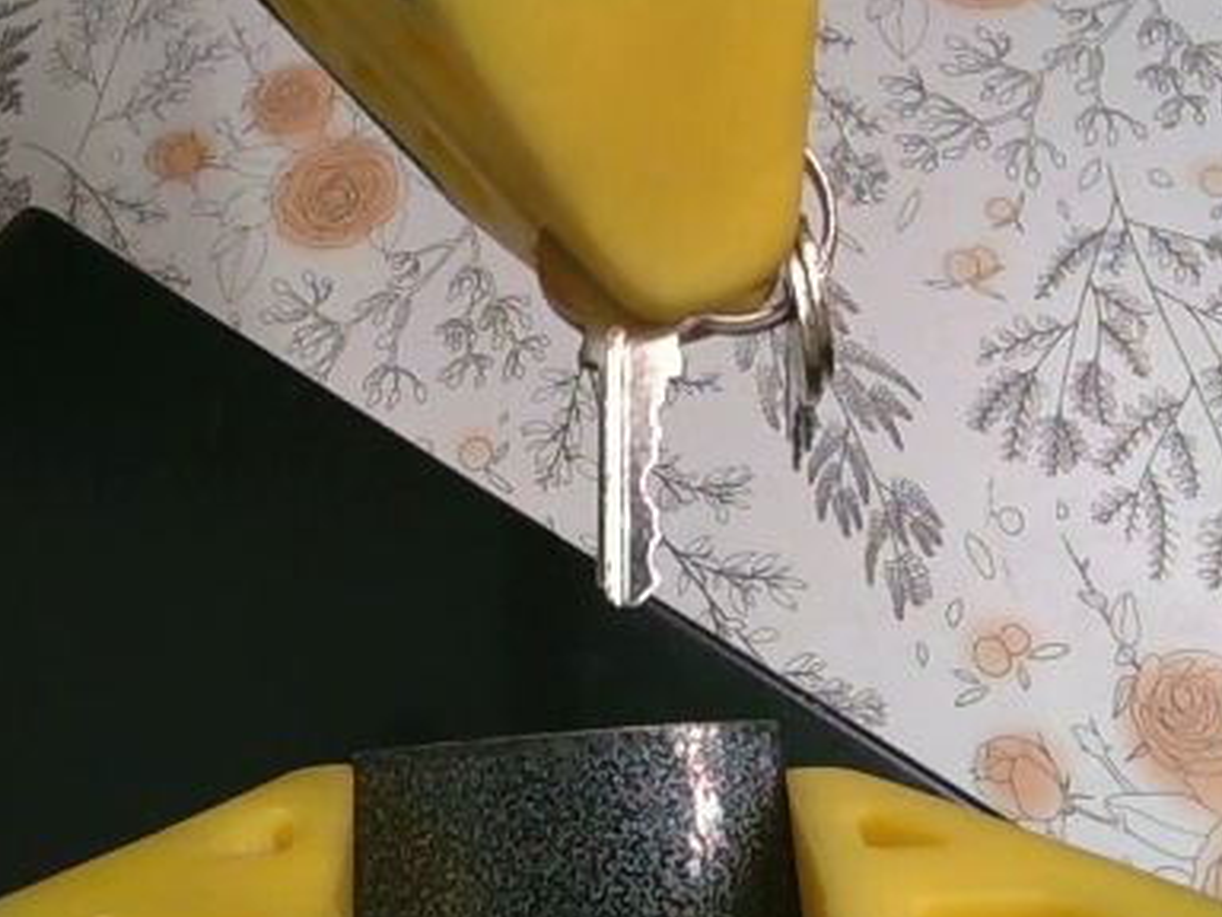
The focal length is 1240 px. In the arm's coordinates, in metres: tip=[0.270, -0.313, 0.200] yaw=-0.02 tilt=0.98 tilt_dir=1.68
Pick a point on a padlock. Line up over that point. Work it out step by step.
Padlock: pixel (564, 912)
Going straight down, the gripper lands at: (582, 831)
Error right in the picture ≈ 0.001 m
Error up in the picture ≈ -0.007 m
Picture right, in the arm's axes = (cos(yaw), sin(yaw)) = (cos(-0.02), sin(-0.02)) = (1.000, -0.020)
Picture up, in the arm's axes = (-sin(yaw), cos(yaw)) = (0.020, 1.000)
Move = error right × picture right + error up × picture up = 0.001 × (1.000, -0.020) + (-0.007) × (0.020, 1.000) = (0.001, -0.007) m
Target = tip + move = (0.270, -0.313) + (0.001, -0.007) = (0.271, -0.320) m
Distance to move = √(0.001² + (-0.007)²) = 0.007 m
Lined up to begin with (within 0.02 m)? 0.007 < 0.02, so yes
